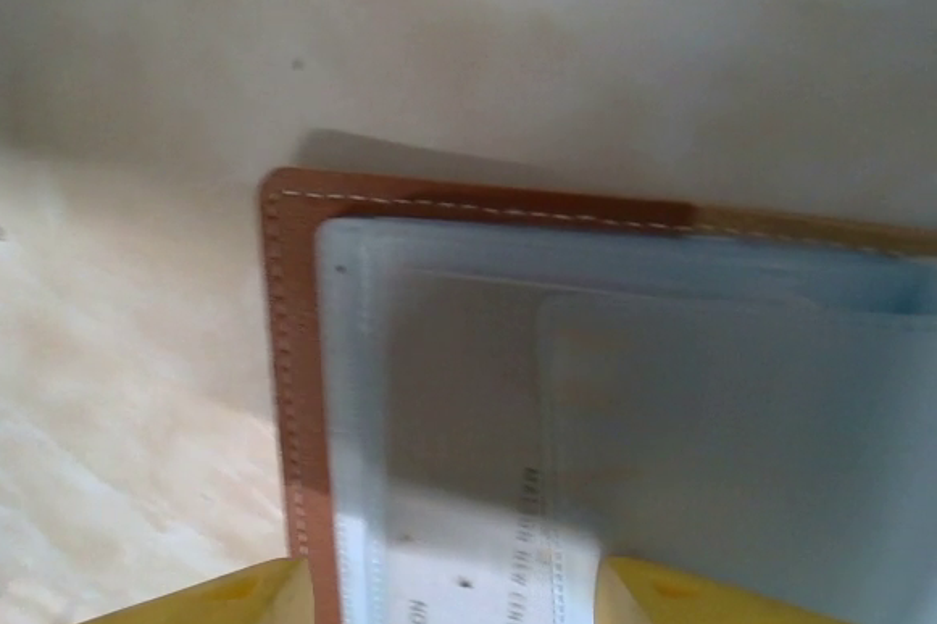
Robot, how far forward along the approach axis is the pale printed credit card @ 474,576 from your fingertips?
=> 7 millimetres
